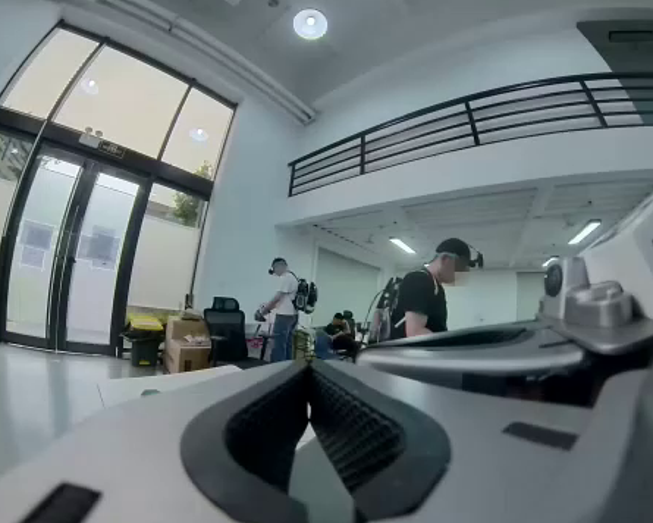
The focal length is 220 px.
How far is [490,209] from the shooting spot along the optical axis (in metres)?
2.901

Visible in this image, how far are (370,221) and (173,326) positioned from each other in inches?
139.46

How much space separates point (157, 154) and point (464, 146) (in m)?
4.135

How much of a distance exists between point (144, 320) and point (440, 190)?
3931 millimetres

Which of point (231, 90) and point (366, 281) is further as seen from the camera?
point (366, 281)

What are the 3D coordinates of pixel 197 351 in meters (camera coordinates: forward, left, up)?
(2.098, 1.386, -1.000)

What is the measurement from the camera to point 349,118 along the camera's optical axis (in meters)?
3.453

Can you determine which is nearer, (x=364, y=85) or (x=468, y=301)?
(x=364, y=85)

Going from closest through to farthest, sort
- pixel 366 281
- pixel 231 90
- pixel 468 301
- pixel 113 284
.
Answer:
pixel 113 284 → pixel 231 90 → pixel 468 301 → pixel 366 281

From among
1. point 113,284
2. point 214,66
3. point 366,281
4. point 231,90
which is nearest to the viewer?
point 113,284

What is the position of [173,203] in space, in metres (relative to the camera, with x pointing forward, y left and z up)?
(2.771, 2.236, 0.848)

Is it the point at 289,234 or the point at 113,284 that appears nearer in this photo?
the point at 113,284

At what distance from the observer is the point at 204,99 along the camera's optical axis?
9.905 feet

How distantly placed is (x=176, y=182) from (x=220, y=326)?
2208mm

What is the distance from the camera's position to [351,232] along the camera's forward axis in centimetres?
494.1

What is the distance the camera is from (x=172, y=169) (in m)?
2.665

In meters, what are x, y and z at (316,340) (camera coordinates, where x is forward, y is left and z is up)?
(4.012, 0.180, -1.465)

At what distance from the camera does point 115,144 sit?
1982 mm

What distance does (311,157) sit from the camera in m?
3.860

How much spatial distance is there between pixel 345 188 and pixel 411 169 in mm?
953

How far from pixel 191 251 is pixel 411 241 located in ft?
14.289

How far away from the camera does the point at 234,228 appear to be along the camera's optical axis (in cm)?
325.1

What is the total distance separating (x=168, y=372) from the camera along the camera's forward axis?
213.0 centimetres
